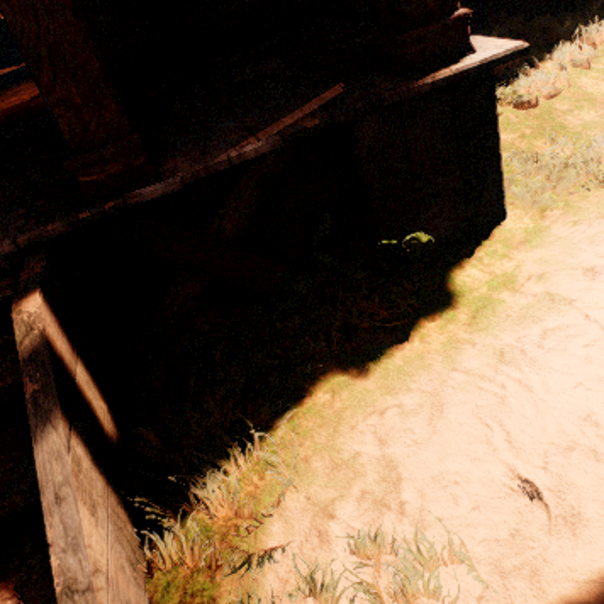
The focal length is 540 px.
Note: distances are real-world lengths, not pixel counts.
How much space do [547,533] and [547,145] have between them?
99.5 inches

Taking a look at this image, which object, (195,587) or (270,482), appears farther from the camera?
(270,482)

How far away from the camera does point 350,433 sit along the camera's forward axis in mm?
2269

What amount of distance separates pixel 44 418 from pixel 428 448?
1.37 meters

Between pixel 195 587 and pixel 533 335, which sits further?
pixel 533 335

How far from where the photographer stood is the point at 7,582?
1.72 meters

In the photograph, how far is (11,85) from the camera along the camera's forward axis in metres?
7.33

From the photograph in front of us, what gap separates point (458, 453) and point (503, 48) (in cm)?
185

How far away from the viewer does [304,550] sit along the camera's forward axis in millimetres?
1943

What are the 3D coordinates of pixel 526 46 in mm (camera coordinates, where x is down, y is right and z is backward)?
(-1211, 1042, -2543)

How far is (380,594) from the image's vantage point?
69.6 inches

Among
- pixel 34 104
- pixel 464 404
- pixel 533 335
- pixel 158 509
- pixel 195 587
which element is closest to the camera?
pixel 195 587

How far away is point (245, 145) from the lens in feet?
7.81

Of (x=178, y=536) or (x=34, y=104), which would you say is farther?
(x=34, y=104)

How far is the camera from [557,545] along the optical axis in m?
1.78

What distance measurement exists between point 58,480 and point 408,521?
1135 millimetres

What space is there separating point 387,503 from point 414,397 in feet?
1.58

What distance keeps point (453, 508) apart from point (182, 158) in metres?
1.80

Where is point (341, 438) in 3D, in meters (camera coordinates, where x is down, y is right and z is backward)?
(0.53, 0.14, -2.26)

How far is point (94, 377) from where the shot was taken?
7.27ft

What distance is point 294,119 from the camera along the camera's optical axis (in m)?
2.49

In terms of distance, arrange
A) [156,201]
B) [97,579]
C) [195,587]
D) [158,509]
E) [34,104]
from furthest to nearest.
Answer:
[34,104] → [156,201] → [158,509] → [195,587] → [97,579]

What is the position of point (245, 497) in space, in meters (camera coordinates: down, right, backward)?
(0.73, -0.23, -2.15)
